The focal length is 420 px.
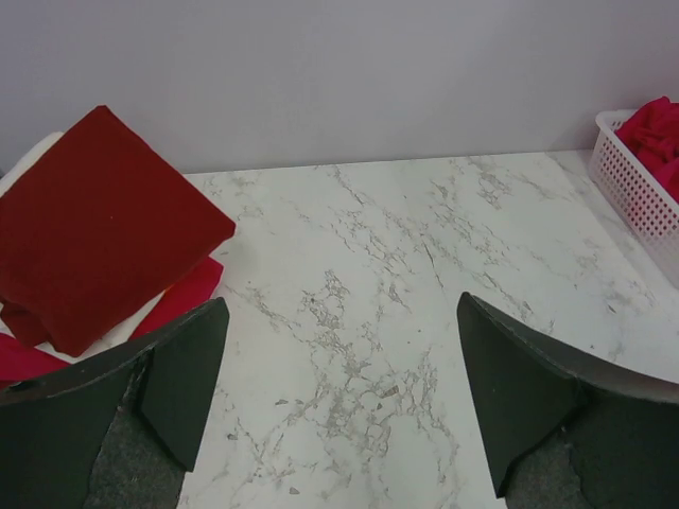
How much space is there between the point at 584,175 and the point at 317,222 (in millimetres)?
514

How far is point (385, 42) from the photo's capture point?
0.569m

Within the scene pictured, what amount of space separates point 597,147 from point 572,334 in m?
0.360

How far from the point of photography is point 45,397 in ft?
0.209

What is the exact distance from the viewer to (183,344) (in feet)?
0.353

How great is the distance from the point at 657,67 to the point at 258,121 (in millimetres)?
665

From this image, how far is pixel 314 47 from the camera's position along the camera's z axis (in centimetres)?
55.6

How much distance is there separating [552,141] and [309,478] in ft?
2.347

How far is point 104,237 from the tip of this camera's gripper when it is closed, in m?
0.347

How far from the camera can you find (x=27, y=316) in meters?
0.369

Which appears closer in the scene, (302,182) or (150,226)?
(150,226)

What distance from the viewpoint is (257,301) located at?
0.545 meters

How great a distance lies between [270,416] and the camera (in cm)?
45.9

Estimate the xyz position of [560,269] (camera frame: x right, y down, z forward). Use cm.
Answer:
(32.5, 2.1, 62.4)

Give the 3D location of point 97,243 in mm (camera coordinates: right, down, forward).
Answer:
(-240, -12, 398)

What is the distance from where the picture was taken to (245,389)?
474 mm

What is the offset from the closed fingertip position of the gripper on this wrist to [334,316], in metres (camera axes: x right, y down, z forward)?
(-0.013, 0.060, 0.393)

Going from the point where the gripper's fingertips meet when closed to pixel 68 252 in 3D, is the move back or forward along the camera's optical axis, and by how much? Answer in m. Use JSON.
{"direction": "forward", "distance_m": 0.238}

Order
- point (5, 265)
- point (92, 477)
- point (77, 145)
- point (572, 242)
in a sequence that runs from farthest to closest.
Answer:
point (572, 242)
point (77, 145)
point (5, 265)
point (92, 477)

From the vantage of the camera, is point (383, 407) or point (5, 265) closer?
point (5, 265)

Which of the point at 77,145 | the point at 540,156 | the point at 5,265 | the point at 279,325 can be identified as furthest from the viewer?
the point at 540,156

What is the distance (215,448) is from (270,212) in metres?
0.339

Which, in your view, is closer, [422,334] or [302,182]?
[422,334]

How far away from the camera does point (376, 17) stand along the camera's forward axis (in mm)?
539

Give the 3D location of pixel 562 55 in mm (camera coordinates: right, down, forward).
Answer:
(336, -310, 636)

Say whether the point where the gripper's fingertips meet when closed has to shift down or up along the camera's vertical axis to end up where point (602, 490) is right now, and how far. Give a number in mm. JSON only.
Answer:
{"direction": "down", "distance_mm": 21}

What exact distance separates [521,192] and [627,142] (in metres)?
0.206
